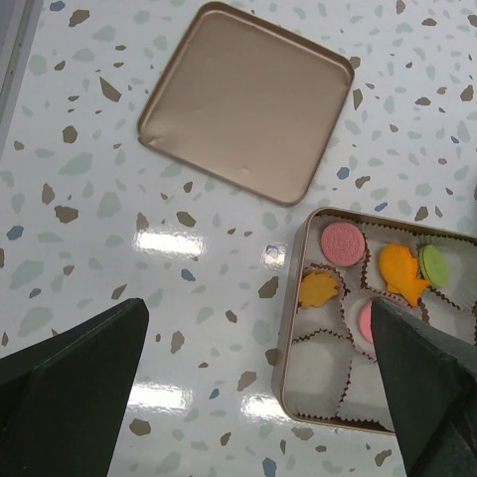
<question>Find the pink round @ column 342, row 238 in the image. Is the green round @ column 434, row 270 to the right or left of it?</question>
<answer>right</answer>
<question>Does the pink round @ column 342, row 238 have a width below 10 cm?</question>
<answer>yes</answer>
